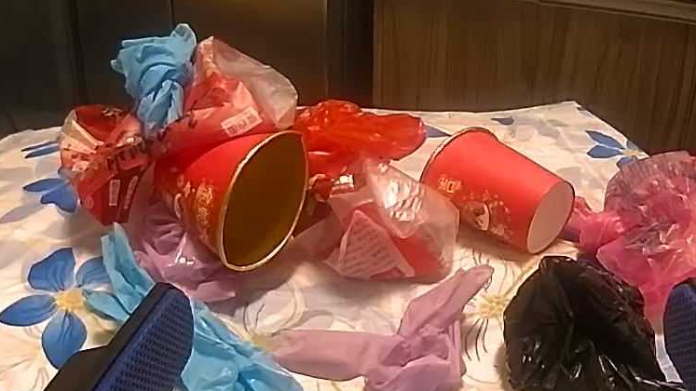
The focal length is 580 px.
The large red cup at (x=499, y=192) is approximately 56 millimetres in width.
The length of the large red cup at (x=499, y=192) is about 99 millimetres.
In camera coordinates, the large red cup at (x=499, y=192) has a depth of 359 millimetres.
